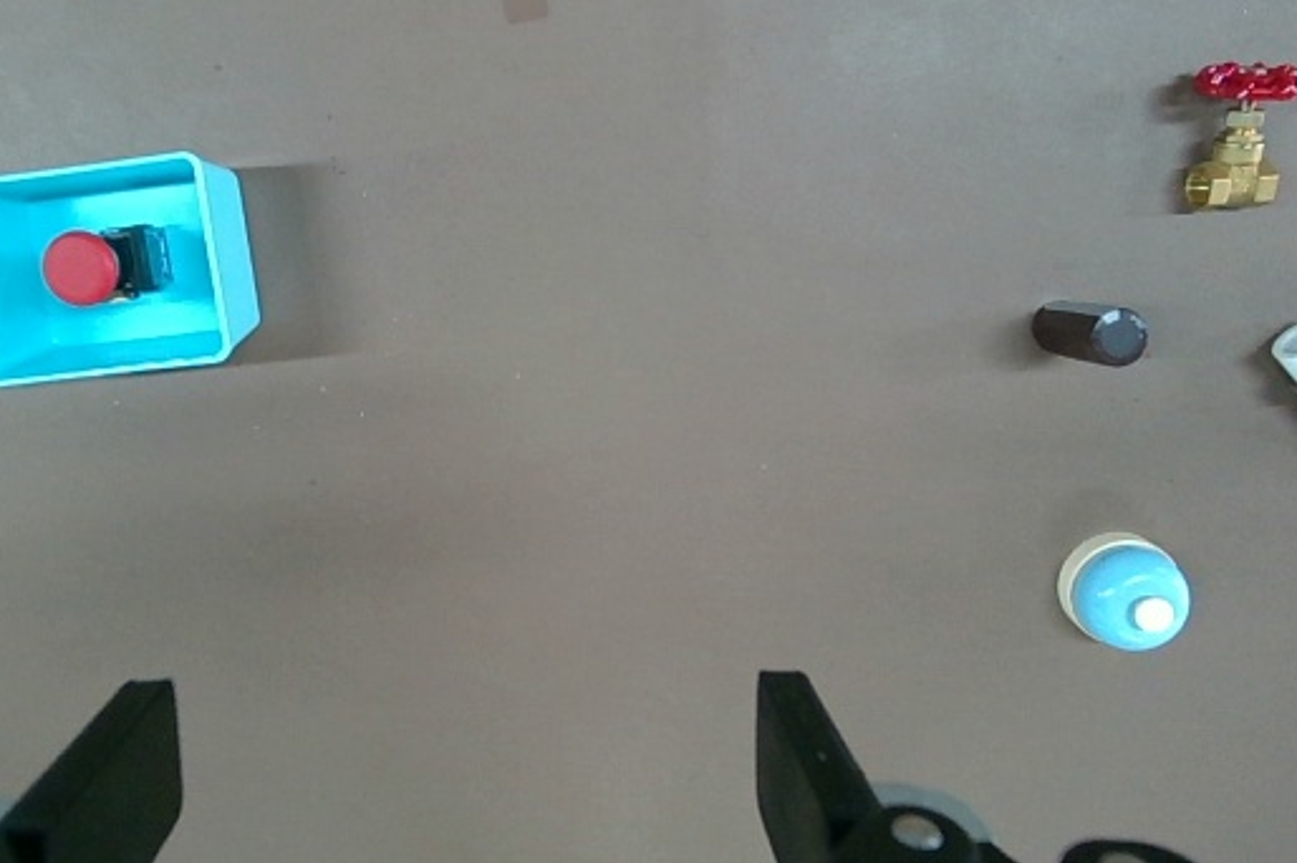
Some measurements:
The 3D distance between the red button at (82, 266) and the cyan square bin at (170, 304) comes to 83 mm.
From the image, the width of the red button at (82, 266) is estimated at 39 mm.
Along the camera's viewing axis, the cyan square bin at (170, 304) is 576 mm out.
